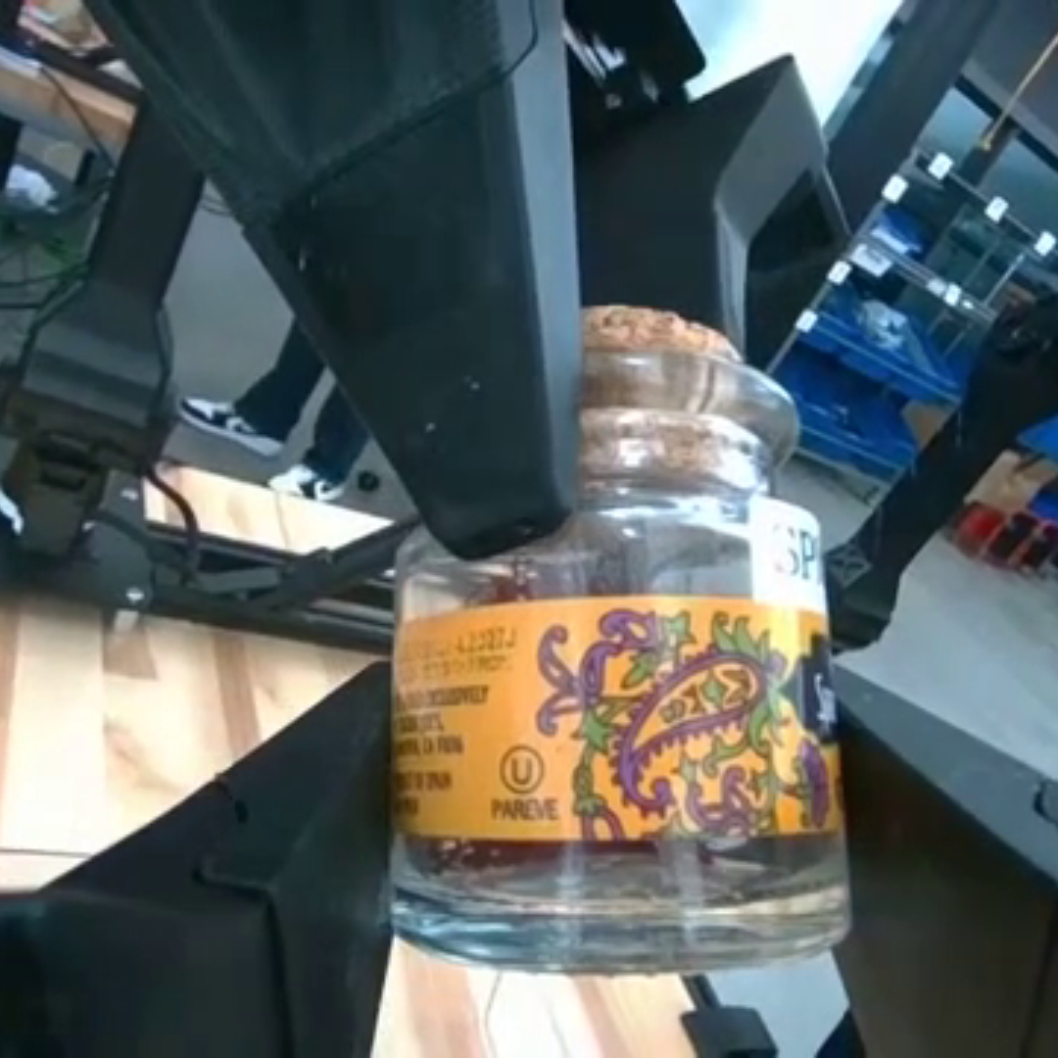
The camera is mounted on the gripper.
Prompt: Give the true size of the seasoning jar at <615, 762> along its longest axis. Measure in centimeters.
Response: 5.7 cm

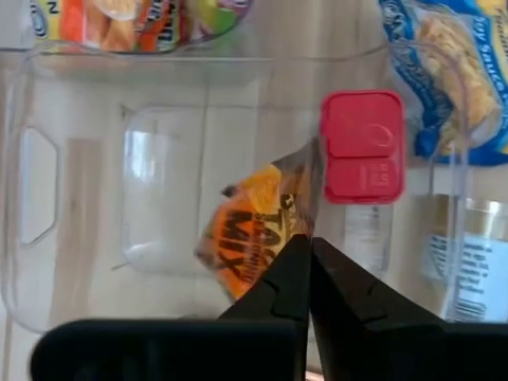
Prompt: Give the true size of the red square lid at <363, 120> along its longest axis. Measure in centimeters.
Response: 6.4 cm

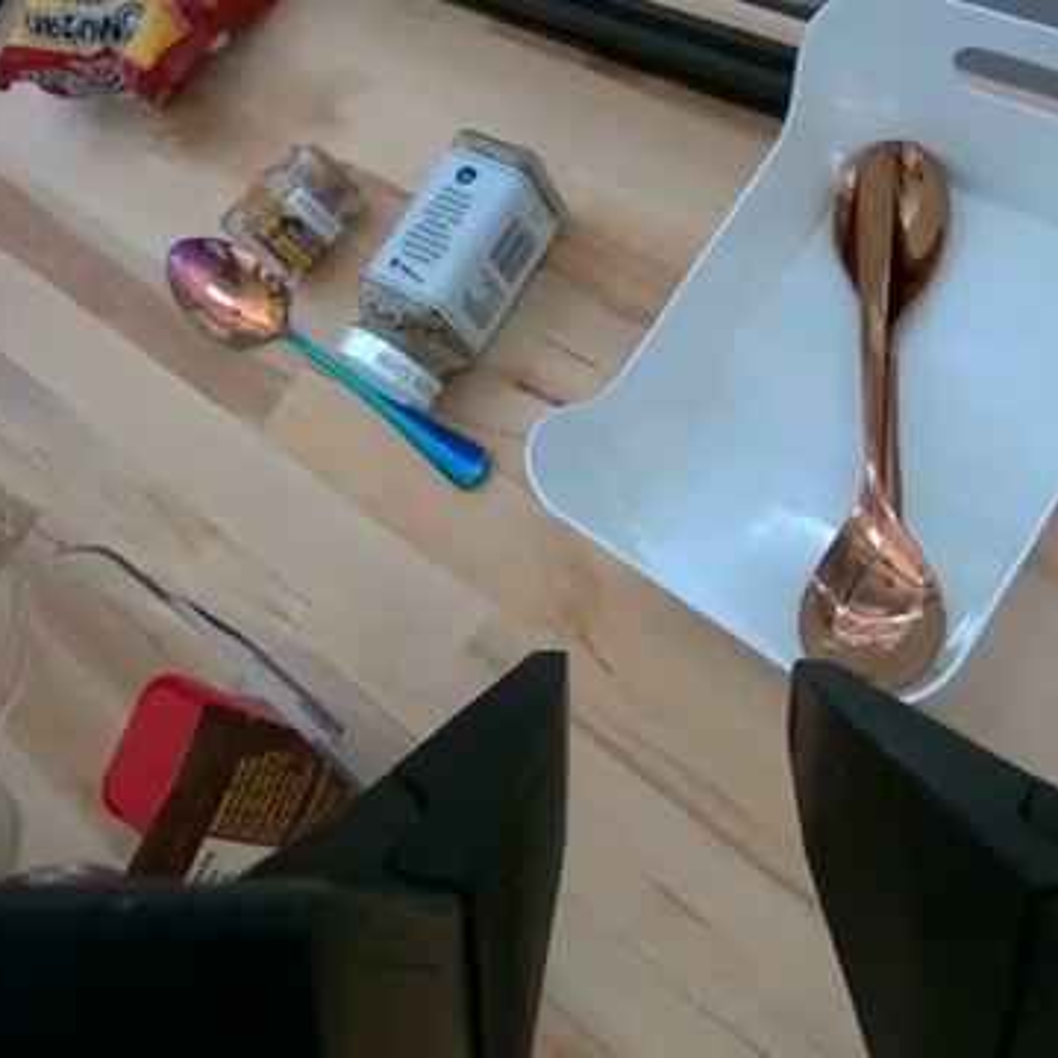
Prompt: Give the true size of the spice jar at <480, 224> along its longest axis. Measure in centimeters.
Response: 11.0 cm

